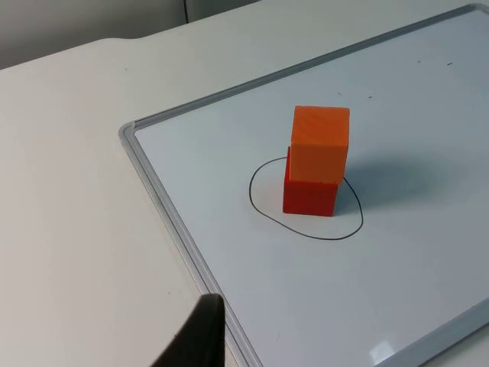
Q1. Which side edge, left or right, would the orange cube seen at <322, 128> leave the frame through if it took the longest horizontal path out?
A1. left

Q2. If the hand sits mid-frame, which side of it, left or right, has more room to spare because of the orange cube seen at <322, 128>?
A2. left

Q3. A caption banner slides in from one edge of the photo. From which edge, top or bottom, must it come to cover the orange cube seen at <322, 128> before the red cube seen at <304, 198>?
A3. top

